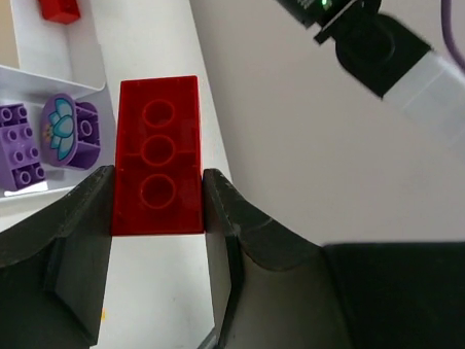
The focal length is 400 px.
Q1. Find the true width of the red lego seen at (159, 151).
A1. 3.0 centimeters.

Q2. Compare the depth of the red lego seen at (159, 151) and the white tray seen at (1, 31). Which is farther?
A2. The white tray.

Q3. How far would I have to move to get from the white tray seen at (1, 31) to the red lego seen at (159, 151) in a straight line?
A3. 22.2 centimeters.

